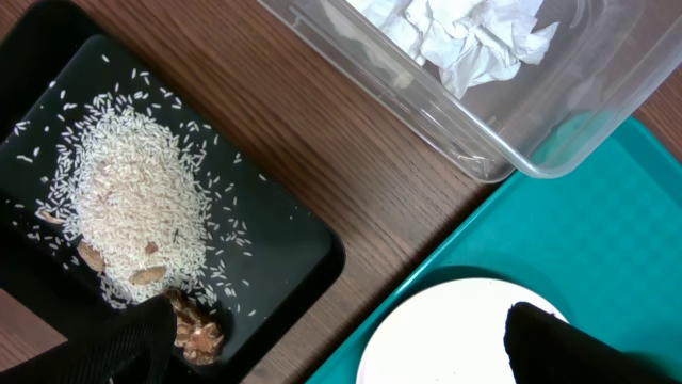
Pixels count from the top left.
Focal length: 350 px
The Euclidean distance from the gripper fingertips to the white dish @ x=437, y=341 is 23.2 centimeters.
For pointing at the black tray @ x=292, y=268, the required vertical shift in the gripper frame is down.
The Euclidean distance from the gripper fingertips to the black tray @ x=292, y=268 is 19.8 centimeters.
